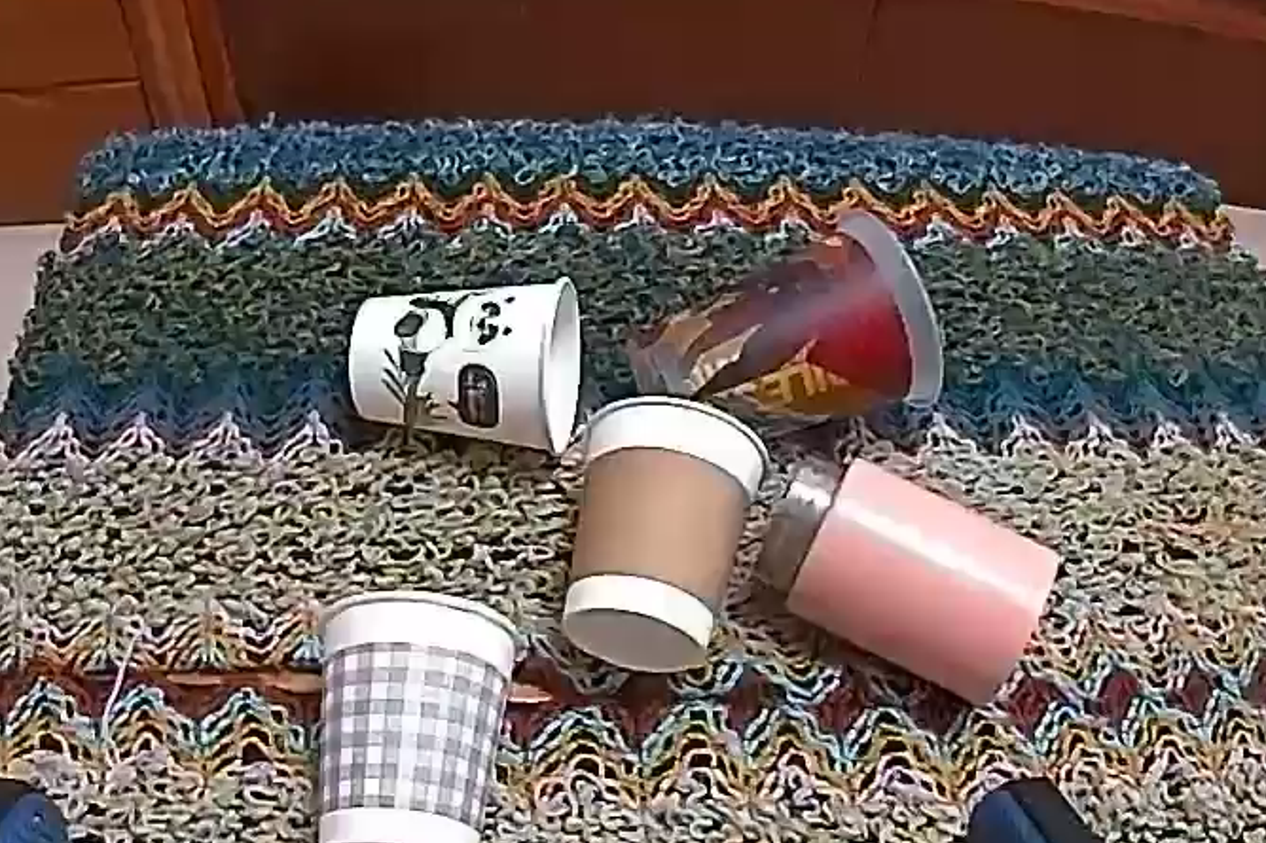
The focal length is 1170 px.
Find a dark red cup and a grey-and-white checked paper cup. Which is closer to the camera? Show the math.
Dark red cup: pixel (787, 338), depth ≈ 44.6 cm
Grey-and-white checked paper cup: pixel (408, 734), depth ≈ 36.4 cm
Compare the depths: 36.4 < 44.6
Closer: grey-and-white checked paper cup
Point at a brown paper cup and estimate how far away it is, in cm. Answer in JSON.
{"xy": [654, 529], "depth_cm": 40.2}
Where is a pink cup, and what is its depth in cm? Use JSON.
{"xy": [916, 574], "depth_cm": 39.5}
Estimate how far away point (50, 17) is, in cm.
122.9
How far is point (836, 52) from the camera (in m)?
1.357
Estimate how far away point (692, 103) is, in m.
1.446
